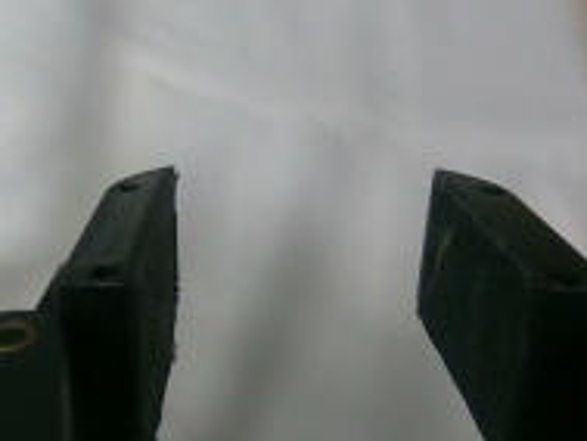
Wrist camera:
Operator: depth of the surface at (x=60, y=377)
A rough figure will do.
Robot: 6 centimetres, roughly.
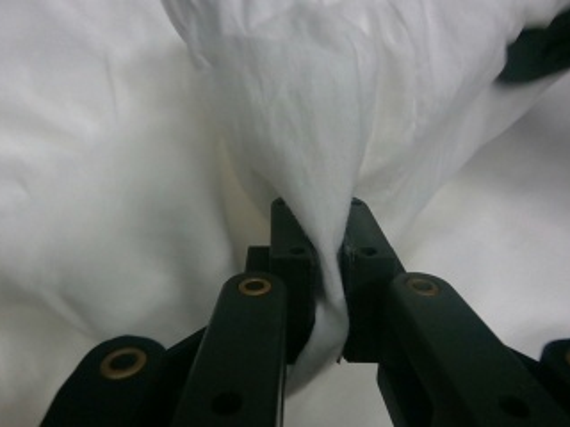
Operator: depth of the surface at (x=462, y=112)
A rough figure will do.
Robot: 15 centimetres, roughly.
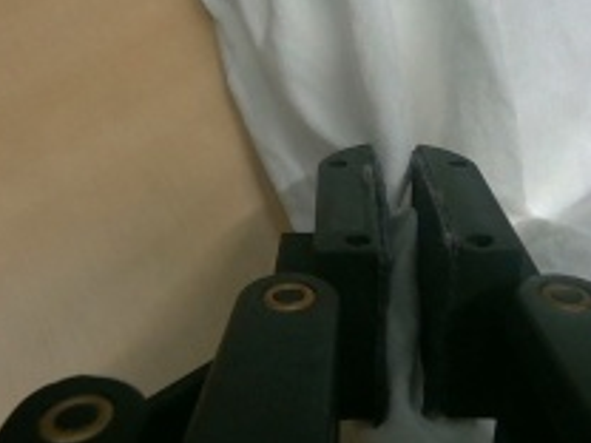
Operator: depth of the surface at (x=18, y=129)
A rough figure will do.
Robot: 13 centimetres, roughly.
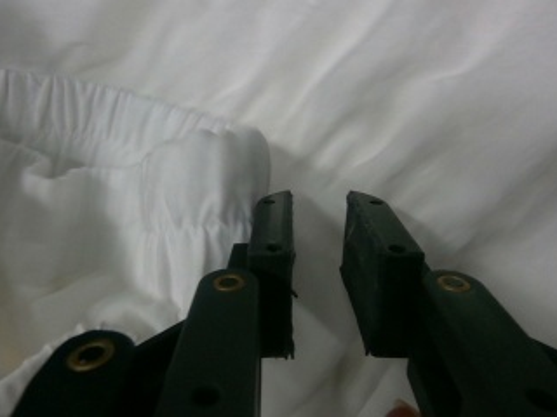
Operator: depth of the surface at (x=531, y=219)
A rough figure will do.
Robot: 13 centimetres, roughly.
